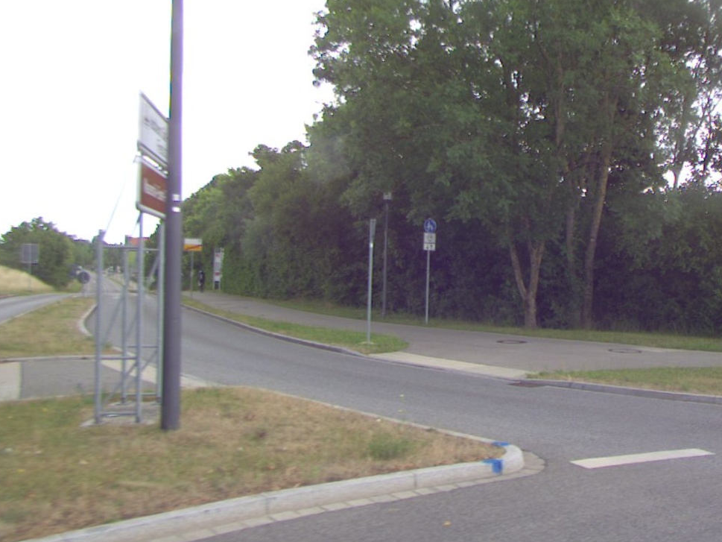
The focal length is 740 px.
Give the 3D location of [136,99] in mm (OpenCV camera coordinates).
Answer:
(-1905, -1430, 6865)

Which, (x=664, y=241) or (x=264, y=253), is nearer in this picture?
(x=664, y=241)

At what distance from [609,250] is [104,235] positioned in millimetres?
20160

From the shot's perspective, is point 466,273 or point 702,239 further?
point 466,273

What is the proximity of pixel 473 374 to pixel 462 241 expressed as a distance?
14.3 m

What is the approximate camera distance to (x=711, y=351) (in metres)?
15.8

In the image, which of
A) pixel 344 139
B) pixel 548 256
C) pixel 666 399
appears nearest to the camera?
pixel 666 399

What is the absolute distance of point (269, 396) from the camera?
835 cm

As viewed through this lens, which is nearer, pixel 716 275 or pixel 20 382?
pixel 20 382

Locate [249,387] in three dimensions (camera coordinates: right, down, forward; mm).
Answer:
(-1271, 1313, 8953)

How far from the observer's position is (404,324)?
22.0m

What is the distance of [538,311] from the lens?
23.9 metres

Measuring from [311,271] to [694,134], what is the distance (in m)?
17.3

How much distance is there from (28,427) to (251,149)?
48658 millimetres

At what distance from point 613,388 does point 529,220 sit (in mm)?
11024

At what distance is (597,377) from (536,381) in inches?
39.1

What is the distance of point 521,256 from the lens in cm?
2366

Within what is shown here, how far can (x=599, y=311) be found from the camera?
26.0 m

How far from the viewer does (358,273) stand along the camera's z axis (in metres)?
31.6

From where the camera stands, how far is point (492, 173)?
19.4 metres

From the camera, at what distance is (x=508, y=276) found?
23.9m

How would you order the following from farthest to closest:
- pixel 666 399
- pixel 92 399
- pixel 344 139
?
pixel 344 139, pixel 666 399, pixel 92 399

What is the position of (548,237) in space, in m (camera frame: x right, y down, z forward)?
(6.19, -1.07, 23.85)
